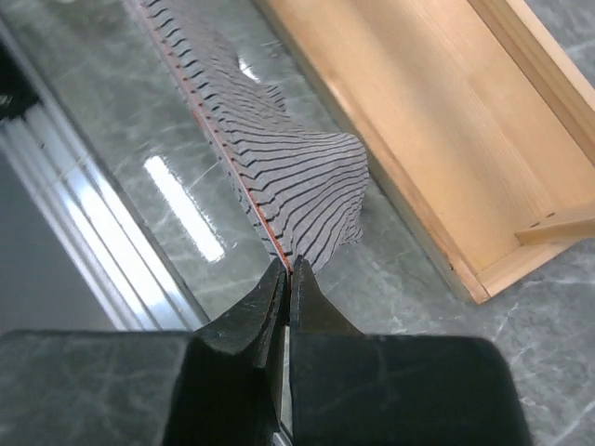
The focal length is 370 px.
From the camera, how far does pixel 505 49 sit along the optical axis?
44.3 centimetres

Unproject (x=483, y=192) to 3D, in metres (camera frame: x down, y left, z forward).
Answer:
(-0.033, -0.210, 0.426)

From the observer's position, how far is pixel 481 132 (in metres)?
0.434

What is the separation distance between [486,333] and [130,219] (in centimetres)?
44.3

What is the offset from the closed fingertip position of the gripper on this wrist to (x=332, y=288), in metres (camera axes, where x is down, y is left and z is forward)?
(0.061, -0.038, 0.279)

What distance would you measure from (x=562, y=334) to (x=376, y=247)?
232mm

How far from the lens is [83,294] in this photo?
17.31 inches

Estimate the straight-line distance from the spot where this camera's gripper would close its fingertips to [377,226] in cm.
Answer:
29.9

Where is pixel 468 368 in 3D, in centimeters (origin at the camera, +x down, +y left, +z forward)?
(1.3, -1.4, 3.1)

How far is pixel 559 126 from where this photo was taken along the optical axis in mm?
430

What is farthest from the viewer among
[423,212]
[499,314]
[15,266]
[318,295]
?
[15,266]

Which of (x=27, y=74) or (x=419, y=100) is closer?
(x=419, y=100)

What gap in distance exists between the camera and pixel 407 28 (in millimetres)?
453

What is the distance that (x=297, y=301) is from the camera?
97 millimetres

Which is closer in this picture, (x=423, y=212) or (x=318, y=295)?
(x=318, y=295)

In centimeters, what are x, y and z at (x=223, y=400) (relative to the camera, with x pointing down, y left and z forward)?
(2.4, 1.1, 4.7)

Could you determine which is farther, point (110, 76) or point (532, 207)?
point (110, 76)

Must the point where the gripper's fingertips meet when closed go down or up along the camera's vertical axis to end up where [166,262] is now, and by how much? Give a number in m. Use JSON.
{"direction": "down", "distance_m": 0.032}

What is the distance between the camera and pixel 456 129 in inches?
17.16

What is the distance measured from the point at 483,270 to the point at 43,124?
575mm

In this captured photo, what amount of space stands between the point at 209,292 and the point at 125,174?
0.183 metres

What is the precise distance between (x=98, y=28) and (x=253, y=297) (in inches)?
21.16

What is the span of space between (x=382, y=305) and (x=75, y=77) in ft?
1.597

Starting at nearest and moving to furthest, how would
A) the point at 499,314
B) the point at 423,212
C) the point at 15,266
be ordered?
the point at 423,212
the point at 499,314
the point at 15,266

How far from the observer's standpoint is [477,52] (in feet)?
1.460

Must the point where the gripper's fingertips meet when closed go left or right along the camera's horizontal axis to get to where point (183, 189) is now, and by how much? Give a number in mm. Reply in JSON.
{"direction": "left", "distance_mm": 144}

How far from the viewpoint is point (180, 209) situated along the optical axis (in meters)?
0.447
